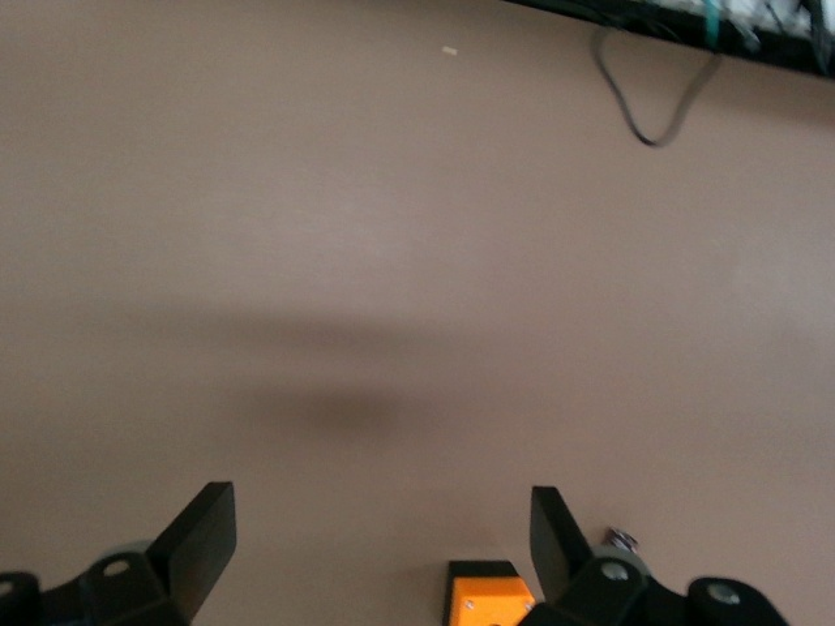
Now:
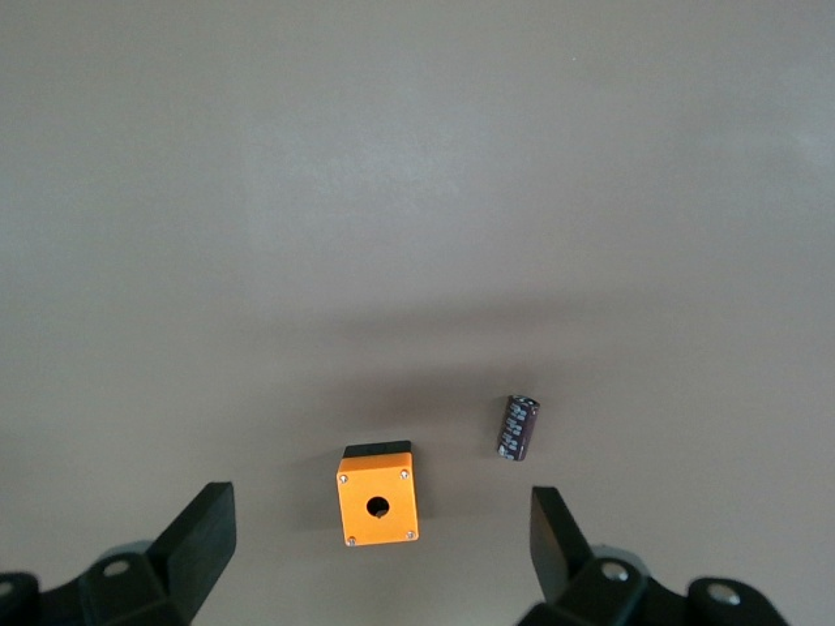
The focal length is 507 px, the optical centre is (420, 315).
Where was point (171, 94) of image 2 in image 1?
[372, 194]
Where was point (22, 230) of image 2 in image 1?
[180, 292]
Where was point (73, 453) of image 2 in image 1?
hidden
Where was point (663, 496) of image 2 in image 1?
out of view
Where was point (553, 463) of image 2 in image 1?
hidden
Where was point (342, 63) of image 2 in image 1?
[535, 204]
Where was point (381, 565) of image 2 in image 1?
out of view
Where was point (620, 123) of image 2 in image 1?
[744, 305]
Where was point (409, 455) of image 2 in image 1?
[521, 582]
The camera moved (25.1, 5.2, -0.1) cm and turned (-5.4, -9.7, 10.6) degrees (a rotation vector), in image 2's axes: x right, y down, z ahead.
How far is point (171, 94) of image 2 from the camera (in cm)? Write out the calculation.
Same point in image 1: (372, 194)
Lens distortion: small
Corrected for the turn = (372, 194) rotated by (5.4, 9.7, -10.6) degrees = (431, 146)
Disparity in x = 431 − 171 = 260 px
Pixels from centre = 431 − 420 = 11 px
Depth = (focal length × move right − pixels from centre × move ahead) / disparity = (507 × 25.1 − 11 × (-0.1)) / 260 = (12725.7 − (-1.1)) / 260 = 12726.8 / 260 = 48.9 cm
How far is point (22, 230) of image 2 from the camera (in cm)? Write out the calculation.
Same point in image 1: (180, 292)
Lens distortion: small
Corrected for the turn = (180, 292) rotated by (5.4, 9.7, -10.6) degrees = (273, 281)
Disparity in x = 273 − 22 = 251 px
Pixels from centre = 273 − 420 = -147 px
Depth = (focal length × move right − pixels from centre × move ahead) / disparity = (507 × 25.1 − (-147) × (-0.1)) / 251 = (12725.7 − 14.7) / 251 = 12711 / 251 = 50.6 cm
